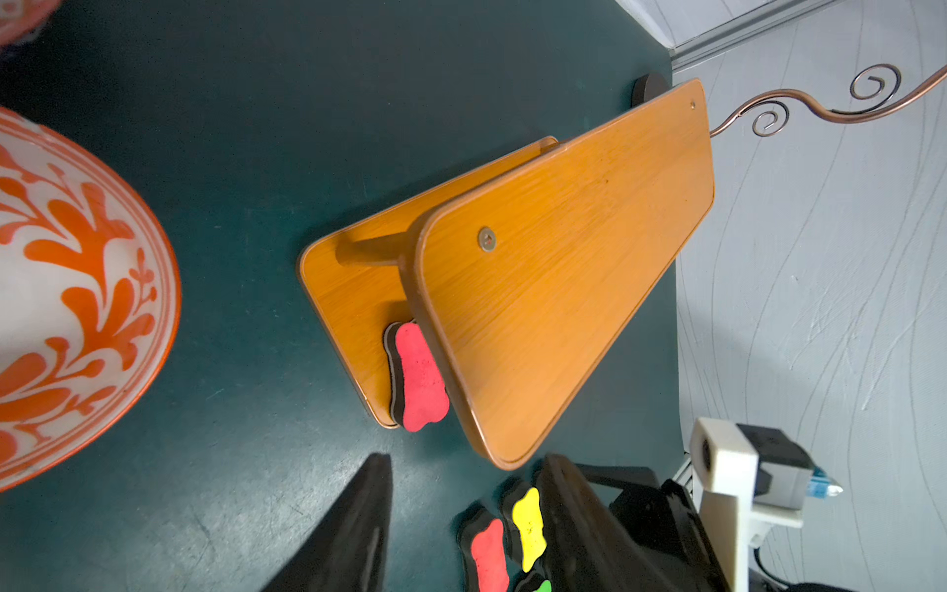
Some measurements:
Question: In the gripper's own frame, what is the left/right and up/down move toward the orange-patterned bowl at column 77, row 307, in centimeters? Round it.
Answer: left 16 cm; up 2 cm

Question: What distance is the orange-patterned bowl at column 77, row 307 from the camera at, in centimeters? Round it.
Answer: approx. 14 cm

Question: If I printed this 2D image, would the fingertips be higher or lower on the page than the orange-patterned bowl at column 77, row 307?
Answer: lower

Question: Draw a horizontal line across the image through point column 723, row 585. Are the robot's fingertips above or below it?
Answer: above

